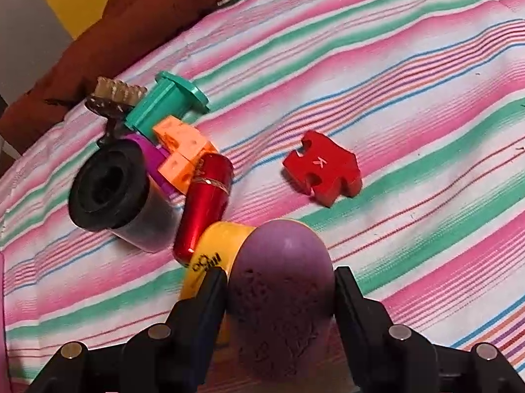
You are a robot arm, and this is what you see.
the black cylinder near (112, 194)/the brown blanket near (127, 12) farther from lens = brown blanket
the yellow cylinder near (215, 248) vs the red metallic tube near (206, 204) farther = red metallic tube
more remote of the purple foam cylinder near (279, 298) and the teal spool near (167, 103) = teal spool
